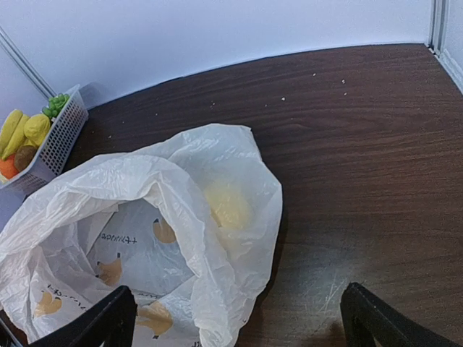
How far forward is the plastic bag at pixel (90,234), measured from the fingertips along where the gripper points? Around 23.0 cm to go.
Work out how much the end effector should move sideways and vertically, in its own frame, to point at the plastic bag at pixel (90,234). Shift 25.3 cm left and 16.0 cm down.
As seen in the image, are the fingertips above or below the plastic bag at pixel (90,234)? In the image, the fingertips are below the plastic bag at pixel (90,234).
